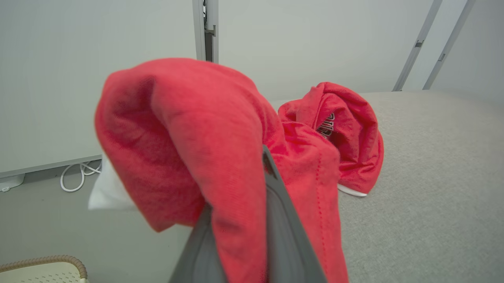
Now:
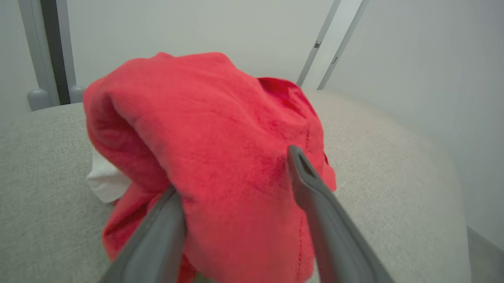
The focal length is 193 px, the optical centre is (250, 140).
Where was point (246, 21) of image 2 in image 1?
[340, 34]
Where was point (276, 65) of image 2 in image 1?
[371, 69]
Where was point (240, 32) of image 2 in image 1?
[334, 45]
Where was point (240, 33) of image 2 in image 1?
[334, 45]
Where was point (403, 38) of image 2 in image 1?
out of view
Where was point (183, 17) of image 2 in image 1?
[288, 41]
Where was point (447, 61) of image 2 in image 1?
out of view
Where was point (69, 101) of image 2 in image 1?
hidden
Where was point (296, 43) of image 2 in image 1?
[393, 45]
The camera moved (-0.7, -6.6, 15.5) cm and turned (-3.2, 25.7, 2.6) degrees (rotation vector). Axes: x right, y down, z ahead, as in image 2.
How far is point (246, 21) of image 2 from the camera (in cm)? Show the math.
Same point in image 1: (340, 34)
Lens distortion: small
Without the rotation = (340, 34) rotated by (3.2, -25.7, -2.6) degrees = (244, 28)
Parallax in y = 28 - 21 = 7 px, too small to triangulate
Depth by eye ≈ 69.0 cm
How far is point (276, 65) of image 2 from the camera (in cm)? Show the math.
Same point in image 1: (371, 69)
Lens distortion: small
Without the rotation = (371, 69) rotated by (3.2, -25.7, -2.6) degrees = (270, 65)
Parallax in x = 270 - 276 = -6 px, too small to triangulate
Depth by eye ≈ 95.9 cm
